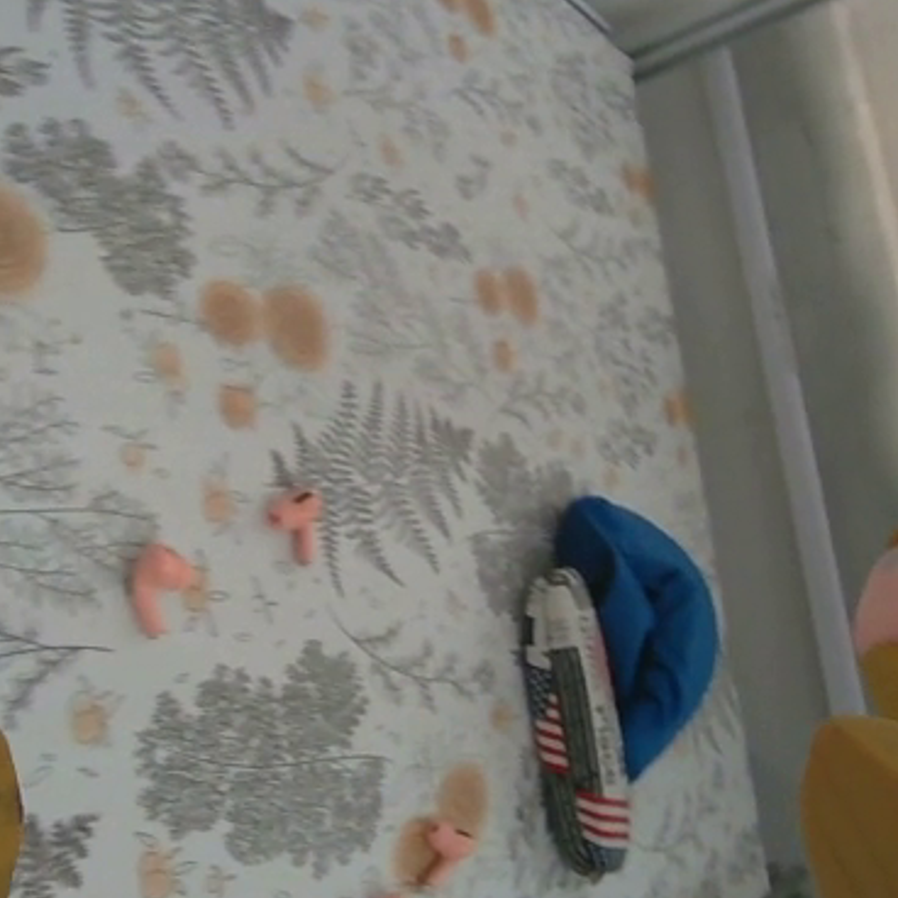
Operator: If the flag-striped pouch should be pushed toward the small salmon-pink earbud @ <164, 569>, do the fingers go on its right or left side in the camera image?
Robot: Right
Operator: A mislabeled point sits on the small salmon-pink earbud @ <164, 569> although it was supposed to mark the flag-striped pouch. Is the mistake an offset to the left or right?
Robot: Left
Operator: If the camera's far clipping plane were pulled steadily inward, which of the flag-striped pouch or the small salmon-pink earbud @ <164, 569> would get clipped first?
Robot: The flag-striped pouch
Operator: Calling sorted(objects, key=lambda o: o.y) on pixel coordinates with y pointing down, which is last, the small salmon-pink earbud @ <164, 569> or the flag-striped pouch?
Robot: The flag-striped pouch
